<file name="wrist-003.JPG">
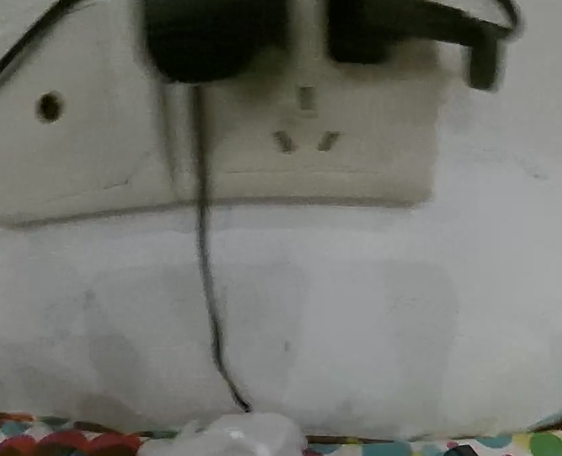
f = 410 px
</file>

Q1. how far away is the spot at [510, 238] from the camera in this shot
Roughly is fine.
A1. 0.13 meters

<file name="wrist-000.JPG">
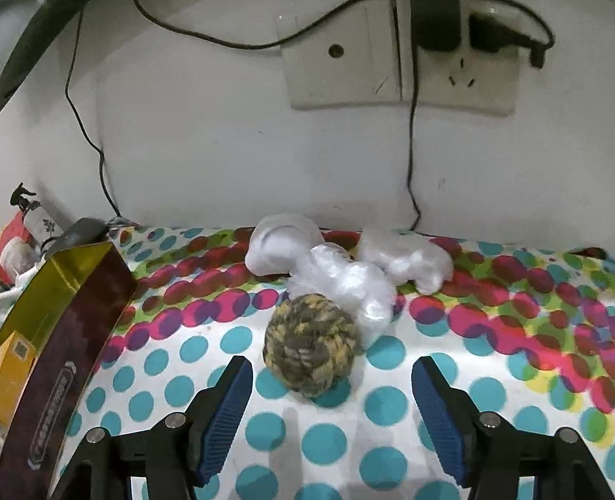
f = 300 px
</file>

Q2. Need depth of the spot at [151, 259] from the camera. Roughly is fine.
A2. 0.30 meters

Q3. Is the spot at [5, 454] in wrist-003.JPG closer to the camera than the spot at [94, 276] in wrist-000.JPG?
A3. Yes

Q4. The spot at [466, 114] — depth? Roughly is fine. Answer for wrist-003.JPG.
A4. 0.11 meters

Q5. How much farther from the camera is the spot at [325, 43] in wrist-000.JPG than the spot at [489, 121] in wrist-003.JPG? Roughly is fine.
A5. 0.06 meters

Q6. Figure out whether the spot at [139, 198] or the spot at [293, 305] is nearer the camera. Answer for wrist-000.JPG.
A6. The spot at [293, 305]

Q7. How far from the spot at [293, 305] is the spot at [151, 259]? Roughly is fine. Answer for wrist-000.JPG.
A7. 0.23 meters

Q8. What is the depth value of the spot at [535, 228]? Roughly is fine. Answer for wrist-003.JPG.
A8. 0.13 meters

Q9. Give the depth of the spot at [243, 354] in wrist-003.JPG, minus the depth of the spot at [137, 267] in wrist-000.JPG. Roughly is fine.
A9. -0.14 meters

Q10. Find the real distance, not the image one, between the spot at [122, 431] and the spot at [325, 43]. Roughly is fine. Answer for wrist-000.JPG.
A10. 0.30 meters

